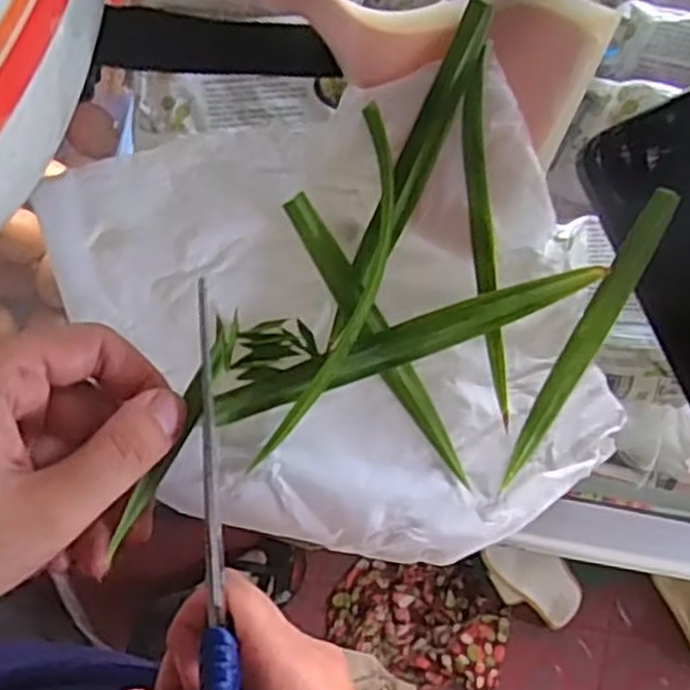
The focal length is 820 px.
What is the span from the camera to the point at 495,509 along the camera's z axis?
1.017ft

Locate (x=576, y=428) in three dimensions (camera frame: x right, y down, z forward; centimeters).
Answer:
(8.9, 3.2, 31.7)

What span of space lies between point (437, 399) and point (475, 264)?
5.2 centimetres

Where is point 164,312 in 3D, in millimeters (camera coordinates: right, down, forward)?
(-65, -12, 298)

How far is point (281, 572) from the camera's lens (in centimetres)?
120.0

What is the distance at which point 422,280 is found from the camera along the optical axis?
0.311 metres

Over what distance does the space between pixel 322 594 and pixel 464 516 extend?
0.976 metres

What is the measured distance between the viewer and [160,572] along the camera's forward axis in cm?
116.2

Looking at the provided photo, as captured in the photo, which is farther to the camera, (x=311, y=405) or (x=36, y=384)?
(x=311, y=405)

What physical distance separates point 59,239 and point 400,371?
132 mm

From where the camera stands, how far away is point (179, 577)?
117.0 centimetres

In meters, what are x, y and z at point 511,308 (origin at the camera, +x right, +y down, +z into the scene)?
(0.060, -0.013, 0.299)

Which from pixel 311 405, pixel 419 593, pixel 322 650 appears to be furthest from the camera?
pixel 419 593

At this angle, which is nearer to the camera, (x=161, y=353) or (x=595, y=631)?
(x=161, y=353)

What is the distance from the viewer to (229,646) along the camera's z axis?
0.246m

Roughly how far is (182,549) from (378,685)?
35.9 cm

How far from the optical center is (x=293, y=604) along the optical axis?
119.9cm

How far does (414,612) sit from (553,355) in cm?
101.9

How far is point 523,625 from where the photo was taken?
127.0 centimetres

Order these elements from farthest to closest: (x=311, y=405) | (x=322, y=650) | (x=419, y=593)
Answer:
(x=419, y=593), (x=311, y=405), (x=322, y=650)

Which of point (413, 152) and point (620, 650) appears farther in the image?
point (620, 650)

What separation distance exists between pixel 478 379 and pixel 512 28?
0.439 ft

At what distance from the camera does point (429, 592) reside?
1.267m
